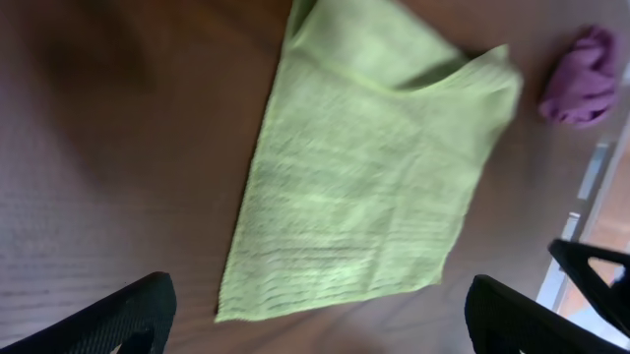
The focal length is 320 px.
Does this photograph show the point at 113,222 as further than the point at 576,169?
No

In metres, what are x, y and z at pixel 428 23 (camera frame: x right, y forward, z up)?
(0.090, 0.257, 0.125)

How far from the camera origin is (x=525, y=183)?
0.516 m

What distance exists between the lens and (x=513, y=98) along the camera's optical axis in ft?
1.272

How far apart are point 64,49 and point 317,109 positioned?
0.133 meters

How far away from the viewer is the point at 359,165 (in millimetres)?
254

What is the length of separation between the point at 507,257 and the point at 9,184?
66.1cm

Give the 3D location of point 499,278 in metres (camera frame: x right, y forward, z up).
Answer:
(0.334, 0.580, -0.186)

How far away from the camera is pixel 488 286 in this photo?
0.276 feet

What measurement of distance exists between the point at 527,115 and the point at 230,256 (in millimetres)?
442

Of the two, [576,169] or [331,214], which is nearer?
[331,214]

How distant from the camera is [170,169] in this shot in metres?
0.165

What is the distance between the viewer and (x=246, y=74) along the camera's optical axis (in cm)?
17.6

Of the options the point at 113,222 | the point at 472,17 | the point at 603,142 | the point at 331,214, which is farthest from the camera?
the point at 603,142

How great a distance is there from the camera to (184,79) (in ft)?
0.513

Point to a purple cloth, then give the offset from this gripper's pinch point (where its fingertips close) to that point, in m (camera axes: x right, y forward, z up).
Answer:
(581, 79), offset (0.366, 0.342, 0.170)

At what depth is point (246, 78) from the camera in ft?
0.578

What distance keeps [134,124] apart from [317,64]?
11.1 centimetres
